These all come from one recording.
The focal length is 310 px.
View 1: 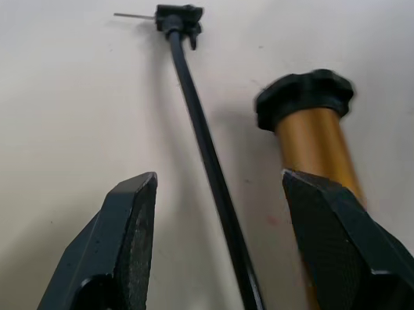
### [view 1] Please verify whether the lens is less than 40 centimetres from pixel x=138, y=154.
yep

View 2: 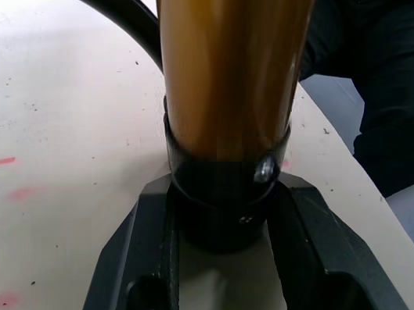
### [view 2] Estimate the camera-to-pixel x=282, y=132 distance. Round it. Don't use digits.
seven centimetres

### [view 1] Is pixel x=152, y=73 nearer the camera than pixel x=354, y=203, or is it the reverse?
pixel x=354, y=203

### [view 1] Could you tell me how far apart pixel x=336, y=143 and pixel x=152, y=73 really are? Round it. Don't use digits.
eleven centimetres

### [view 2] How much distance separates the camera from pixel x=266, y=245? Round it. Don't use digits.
nine centimetres

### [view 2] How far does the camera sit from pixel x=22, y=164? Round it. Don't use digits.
ten centimetres

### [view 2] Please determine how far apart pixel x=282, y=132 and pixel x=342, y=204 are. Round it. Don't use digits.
five centimetres

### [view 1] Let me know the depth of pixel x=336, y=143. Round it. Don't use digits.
thirteen centimetres

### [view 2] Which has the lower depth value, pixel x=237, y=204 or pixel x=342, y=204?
pixel x=237, y=204

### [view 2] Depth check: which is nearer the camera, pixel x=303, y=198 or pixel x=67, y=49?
pixel x=303, y=198

